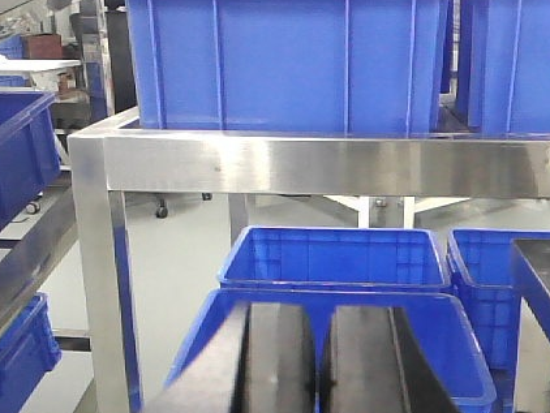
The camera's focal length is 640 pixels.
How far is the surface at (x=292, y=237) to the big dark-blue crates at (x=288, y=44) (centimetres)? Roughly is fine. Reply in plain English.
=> About 81 centimetres.
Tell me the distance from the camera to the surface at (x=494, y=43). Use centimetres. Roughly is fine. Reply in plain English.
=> The surface at (x=494, y=43) sits about 65 centimetres away.
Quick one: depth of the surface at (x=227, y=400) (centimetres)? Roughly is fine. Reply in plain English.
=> Close to 8 centimetres.
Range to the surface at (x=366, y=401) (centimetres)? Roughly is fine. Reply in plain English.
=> It's 9 centimetres away.
